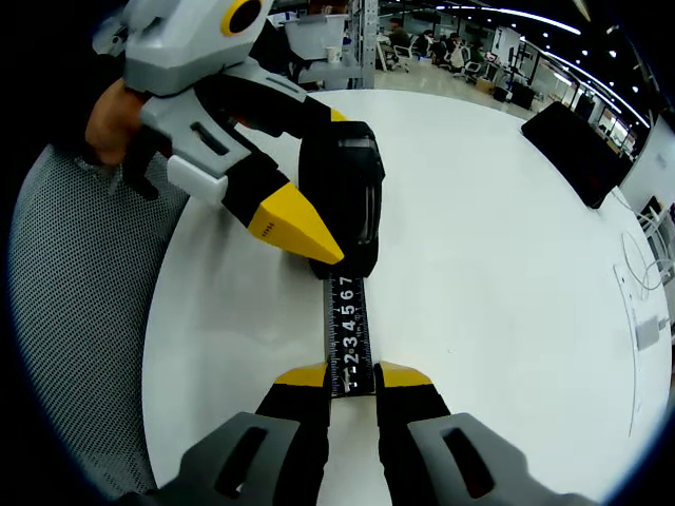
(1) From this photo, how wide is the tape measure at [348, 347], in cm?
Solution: I'd say 2.3 cm.
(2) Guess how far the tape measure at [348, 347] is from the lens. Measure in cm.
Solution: Estimated at 11.8 cm.
